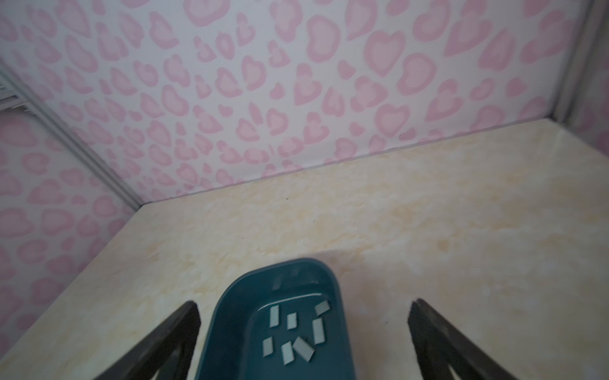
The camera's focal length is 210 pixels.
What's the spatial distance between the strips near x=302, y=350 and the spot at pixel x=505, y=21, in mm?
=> 568 mm
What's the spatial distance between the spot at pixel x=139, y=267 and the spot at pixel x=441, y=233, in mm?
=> 633 mm
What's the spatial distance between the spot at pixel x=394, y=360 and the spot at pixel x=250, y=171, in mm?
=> 532 mm
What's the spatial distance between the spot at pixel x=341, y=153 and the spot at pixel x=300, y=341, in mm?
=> 405 mm
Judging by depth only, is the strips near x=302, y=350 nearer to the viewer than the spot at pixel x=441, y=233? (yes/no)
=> Yes
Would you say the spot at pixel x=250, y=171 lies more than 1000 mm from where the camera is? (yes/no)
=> No
